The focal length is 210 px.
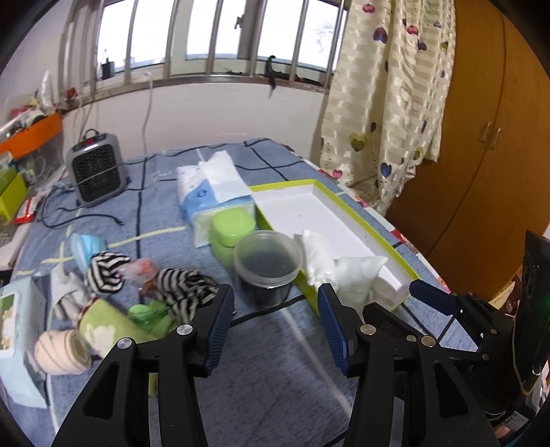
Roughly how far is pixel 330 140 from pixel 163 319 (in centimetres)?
74.3

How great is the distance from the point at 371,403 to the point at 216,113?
0.739 meters

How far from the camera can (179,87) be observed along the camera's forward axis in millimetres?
493

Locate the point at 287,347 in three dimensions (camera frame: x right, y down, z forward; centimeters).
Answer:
(1.3, 11.4, 19.2)

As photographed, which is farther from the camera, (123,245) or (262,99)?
(262,99)

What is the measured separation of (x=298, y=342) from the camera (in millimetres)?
197

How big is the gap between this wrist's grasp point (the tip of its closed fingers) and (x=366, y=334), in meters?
0.069

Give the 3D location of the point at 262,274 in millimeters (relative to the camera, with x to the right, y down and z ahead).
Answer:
(-11, 38, 193)

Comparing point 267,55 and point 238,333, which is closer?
point 238,333

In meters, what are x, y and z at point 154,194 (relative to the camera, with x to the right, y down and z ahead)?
(-0.222, -0.073, 0.346)

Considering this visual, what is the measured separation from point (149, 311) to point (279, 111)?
0.703m

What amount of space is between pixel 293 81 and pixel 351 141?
299 millimetres

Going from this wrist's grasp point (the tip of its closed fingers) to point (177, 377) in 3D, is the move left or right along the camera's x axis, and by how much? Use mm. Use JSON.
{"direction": "left", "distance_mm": 30}

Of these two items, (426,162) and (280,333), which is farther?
(426,162)

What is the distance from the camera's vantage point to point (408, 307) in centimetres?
24.1

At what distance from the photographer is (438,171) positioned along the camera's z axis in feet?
2.345

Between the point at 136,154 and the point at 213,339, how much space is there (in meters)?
0.745

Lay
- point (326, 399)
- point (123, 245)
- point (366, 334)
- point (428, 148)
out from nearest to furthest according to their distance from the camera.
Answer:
point (366, 334) < point (326, 399) < point (123, 245) < point (428, 148)

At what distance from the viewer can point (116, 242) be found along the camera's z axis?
0.834 feet

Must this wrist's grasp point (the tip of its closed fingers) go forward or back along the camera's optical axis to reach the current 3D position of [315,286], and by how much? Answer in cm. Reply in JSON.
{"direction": "forward", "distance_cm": 8.2}

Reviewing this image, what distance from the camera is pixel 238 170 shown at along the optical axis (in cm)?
44.8

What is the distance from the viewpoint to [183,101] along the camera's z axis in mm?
529

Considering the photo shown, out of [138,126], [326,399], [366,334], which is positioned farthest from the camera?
[138,126]

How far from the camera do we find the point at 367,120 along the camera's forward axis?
1.988 feet

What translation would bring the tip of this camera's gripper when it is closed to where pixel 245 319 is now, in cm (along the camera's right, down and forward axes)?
(-3.0, 5.6, 8.1)

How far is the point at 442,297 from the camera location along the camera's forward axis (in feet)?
0.457

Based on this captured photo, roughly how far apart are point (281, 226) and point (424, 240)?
2.903 ft
